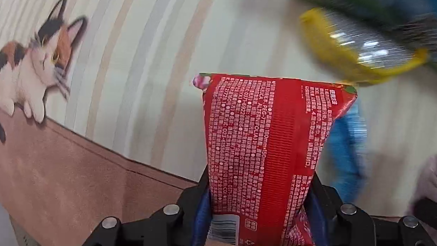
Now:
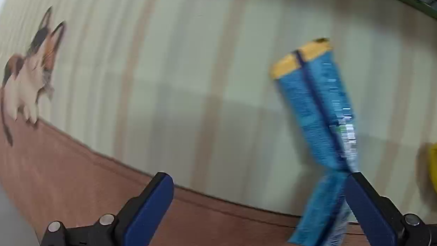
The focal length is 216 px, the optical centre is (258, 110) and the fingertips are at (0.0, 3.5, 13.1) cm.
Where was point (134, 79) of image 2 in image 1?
[180, 93]
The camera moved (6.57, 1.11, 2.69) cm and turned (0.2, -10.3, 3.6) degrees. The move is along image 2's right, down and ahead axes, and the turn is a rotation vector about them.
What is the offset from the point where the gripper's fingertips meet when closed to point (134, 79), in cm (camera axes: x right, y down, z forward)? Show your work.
Match in image 1: (180, 93)
Lens distortion: too large to triangulate
Estimated depth: about 14.6 cm
Right of the camera: about -9.5 cm
Down from the camera: about -2.4 cm
From the fingertips = (right, down, depth) - fingertips = (-9.5, -2.4, 14.6) - (0.0, 3.5, 13.1) = (-9.5, -5.9, 1.5) cm
Is that point where the fingertips would close? no
